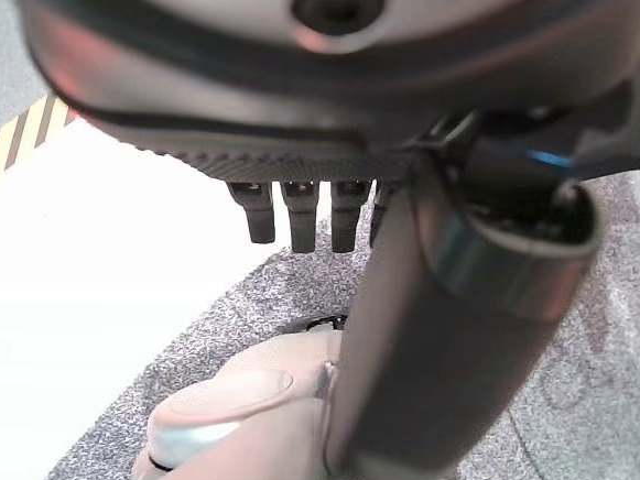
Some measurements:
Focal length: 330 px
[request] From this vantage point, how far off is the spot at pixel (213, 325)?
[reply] 48 cm
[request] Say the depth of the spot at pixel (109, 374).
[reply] 46 cm
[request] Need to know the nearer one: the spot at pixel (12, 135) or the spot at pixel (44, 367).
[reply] the spot at pixel (44, 367)
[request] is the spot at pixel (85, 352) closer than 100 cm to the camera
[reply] yes
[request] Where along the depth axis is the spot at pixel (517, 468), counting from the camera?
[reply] 42 cm
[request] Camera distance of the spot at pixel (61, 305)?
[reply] 49 cm
